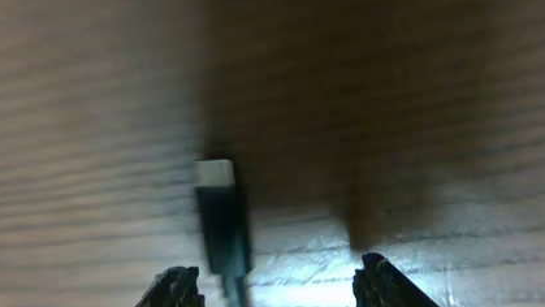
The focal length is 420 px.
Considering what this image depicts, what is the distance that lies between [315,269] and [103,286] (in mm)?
59

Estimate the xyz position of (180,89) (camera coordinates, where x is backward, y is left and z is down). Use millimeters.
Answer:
(-97, 21, -15)

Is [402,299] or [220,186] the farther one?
[220,186]

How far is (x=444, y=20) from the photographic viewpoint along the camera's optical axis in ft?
0.280

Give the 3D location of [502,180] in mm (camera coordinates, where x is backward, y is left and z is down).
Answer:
(-93, -50, 6)

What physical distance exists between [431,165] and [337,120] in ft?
0.075

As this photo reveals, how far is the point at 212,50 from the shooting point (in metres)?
0.093

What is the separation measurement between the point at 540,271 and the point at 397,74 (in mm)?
56

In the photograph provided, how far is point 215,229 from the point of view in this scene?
0.102 m

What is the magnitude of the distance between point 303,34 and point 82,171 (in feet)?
0.213

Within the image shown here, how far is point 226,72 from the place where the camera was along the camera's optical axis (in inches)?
3.71

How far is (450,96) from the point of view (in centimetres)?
8.9

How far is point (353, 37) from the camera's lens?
8.9 centimetres

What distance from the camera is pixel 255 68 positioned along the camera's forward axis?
9.3 centimetres

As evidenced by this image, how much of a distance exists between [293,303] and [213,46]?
0.067 m

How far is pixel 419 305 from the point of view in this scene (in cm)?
7.4

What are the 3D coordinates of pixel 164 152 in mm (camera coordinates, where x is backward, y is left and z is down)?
(-102, 26, 0)

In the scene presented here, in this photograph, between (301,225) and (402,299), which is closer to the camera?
(402,299)

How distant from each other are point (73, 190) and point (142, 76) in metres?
0.037

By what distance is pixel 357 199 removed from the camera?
0.099 m
